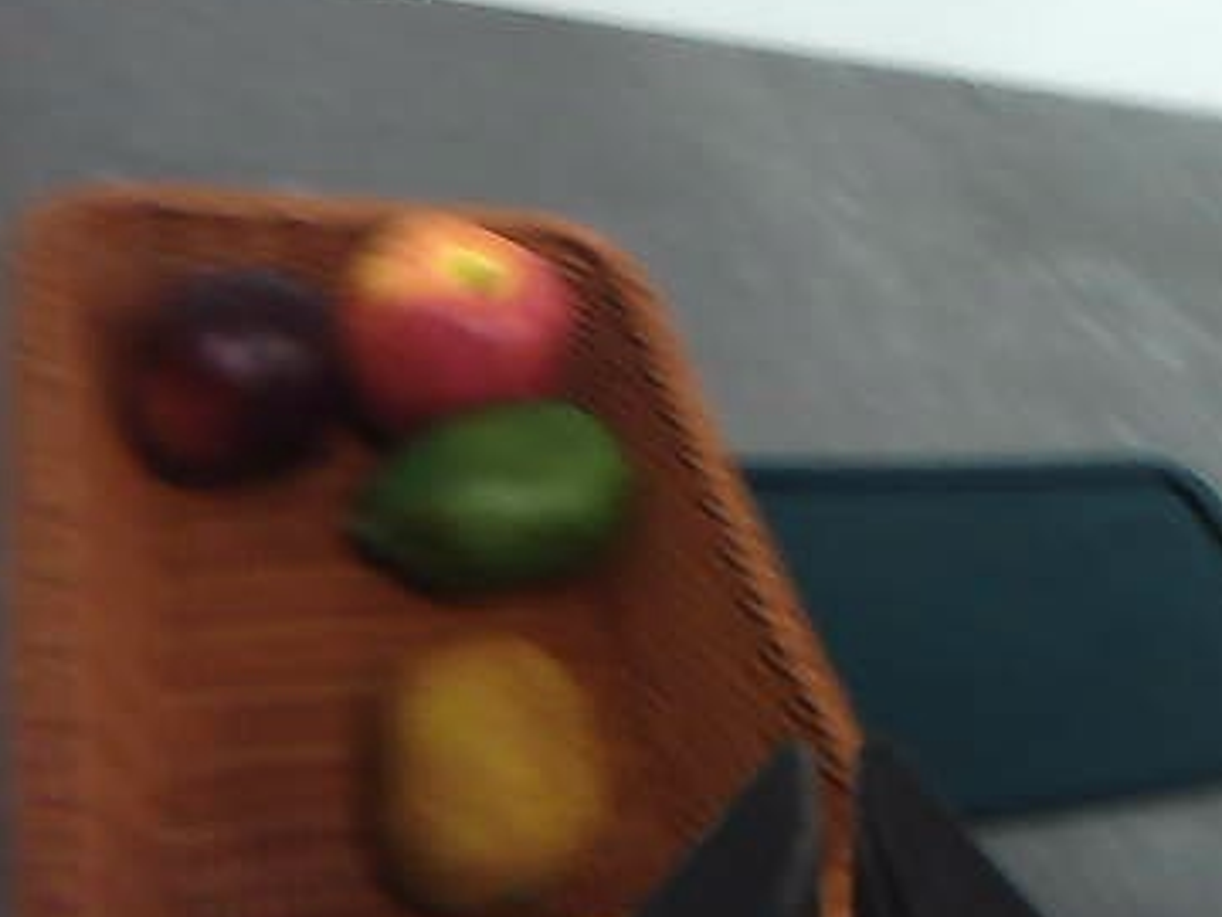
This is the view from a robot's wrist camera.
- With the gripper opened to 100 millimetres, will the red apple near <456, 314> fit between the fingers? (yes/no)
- yes
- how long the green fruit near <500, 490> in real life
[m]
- about 0.082 metres
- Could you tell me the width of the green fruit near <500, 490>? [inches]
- about 2.1 inches
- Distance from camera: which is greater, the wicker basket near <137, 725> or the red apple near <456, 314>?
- the red apple
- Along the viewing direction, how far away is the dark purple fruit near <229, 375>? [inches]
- about 17.2 inches
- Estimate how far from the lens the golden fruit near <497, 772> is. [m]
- about 0.369 metres
